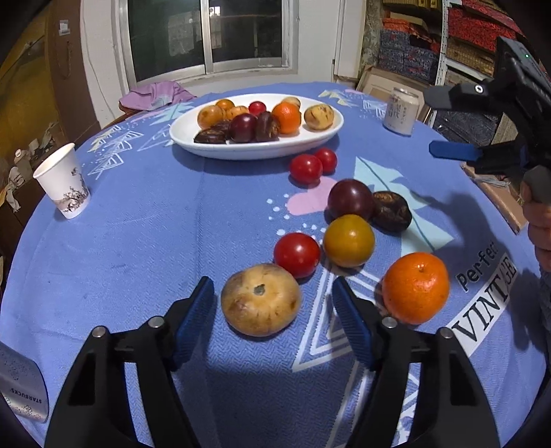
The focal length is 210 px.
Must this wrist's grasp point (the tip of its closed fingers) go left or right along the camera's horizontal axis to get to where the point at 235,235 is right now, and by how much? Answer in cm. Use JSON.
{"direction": "left", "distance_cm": 2.9}

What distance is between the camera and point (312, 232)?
172mm

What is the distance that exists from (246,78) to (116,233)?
136.8 centimetres

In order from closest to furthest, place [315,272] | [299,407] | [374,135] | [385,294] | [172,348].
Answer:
[172,348]
[299,407]
[385,294]
[315,272]
[374,135]

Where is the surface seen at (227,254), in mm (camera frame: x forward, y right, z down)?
(157, -34, 21)

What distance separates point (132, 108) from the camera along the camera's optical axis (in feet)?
2.558

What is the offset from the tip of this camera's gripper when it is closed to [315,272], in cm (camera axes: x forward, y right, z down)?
(1.7, 3.1, -0.2)

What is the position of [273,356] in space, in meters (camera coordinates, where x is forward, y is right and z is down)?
(0.108, 0.001, 0.076)

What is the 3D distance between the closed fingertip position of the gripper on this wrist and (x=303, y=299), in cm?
2.5

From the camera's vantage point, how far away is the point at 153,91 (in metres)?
0.783

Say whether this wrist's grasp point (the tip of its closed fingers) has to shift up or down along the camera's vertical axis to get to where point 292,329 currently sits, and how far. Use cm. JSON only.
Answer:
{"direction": "down", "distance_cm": 2.8}

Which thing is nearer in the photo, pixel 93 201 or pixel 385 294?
pixel 385 294

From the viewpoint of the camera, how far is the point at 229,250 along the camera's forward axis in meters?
0.160

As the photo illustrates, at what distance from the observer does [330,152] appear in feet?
0.703

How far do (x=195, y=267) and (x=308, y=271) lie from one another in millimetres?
82

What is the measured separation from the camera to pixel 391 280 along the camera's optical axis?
0.364 ft

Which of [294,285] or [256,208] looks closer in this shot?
[294,285]

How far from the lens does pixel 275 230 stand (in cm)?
17.3

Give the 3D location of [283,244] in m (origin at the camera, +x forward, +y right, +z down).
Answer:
(0.134, 0.007, 0.011)

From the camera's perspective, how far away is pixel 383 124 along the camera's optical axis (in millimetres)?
366

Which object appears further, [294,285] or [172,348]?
[294,285]

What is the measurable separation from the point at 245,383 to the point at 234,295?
5.4cm

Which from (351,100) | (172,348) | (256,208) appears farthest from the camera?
(351,100)

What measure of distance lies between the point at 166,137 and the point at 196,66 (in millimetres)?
1213

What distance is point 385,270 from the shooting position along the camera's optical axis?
0.475ft

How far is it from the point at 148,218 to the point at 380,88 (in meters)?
1.553

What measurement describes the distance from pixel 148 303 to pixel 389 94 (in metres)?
1.549
